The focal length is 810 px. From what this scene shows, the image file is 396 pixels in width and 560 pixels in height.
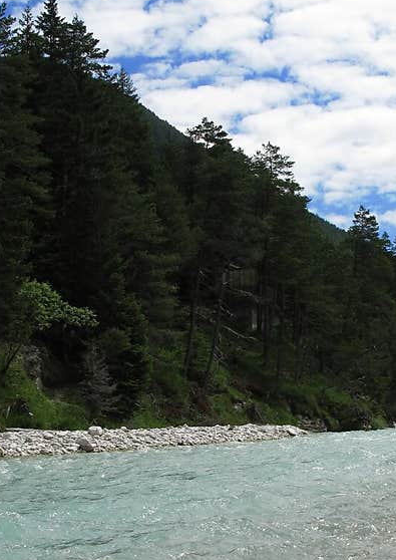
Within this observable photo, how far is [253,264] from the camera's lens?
53.9 m

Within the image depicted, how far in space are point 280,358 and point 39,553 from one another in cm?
4474

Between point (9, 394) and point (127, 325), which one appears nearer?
point (9, 394)

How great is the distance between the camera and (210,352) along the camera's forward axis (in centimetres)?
5125

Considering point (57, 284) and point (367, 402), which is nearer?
point (57, 284)

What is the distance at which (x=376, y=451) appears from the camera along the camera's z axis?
28.0 meters

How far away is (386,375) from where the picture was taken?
220 feet

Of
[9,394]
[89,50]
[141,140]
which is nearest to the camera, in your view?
[9,394]

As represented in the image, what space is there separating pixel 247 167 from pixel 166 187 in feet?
19.3

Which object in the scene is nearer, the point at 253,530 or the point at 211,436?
the point at 253,530

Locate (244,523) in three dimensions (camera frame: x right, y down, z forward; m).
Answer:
(0.72, 3.79, 12.31)

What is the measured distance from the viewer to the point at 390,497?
15.5m

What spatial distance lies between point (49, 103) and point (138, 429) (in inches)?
794

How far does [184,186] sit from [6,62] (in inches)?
855

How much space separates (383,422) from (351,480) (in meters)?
44.1

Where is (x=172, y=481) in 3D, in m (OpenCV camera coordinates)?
(-0.57, 4.57, 18.09)

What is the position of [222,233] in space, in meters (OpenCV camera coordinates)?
(1.49, -2.75, 49.40)

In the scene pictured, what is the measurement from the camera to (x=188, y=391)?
1770 inches

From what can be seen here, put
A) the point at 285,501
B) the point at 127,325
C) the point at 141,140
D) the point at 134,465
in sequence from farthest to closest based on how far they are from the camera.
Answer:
the point at 141,140 > the point at 127,325 > the point at 134,465 > the point at 285,501

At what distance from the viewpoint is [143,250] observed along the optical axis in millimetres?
43945

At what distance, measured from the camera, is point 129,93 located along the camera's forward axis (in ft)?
210

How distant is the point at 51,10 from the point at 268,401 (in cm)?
2686

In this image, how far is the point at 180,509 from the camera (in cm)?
1365
